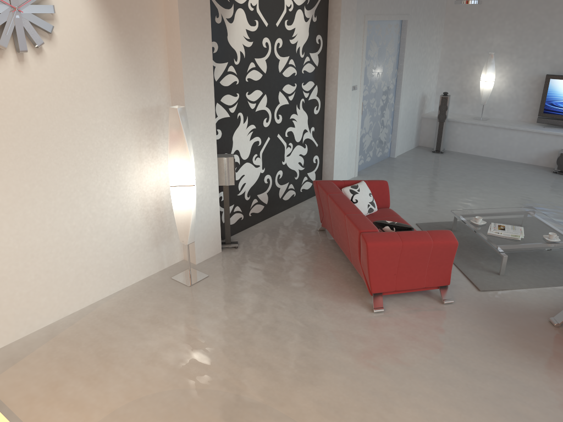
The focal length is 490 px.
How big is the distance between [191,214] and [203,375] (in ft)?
5.31

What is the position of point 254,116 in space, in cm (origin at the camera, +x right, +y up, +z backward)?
(-32, 114, -587)

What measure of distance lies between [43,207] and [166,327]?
145 cm

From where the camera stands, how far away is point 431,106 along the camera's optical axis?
10.3m

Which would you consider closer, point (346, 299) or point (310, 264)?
point (346, 299)

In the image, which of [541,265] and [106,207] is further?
[541,265]

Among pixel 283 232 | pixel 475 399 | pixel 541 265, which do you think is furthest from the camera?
pixel 283 232

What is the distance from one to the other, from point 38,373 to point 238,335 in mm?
1576

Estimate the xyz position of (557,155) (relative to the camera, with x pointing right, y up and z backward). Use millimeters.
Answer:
(4925, 995, -8691)

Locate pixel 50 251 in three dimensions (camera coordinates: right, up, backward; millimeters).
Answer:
(-1981, -346, -4178)

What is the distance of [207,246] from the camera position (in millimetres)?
5449

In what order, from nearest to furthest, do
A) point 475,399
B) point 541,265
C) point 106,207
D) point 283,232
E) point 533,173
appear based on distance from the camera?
point 475,399 → point 106,207 → point 541,265 → point 283,232 → point 533,173

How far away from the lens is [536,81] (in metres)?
9.08

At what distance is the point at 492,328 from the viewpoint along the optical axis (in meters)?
4.31

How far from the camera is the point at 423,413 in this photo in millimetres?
3391

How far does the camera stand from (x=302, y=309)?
15.0 ft

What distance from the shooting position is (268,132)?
242 inches

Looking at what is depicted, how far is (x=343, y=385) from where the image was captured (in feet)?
12.0

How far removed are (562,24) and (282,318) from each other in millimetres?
7727

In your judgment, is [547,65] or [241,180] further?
[547,65]

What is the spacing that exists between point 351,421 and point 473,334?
60.7 inches

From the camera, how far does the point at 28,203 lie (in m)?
3.93

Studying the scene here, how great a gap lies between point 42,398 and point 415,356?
2853 millimetres
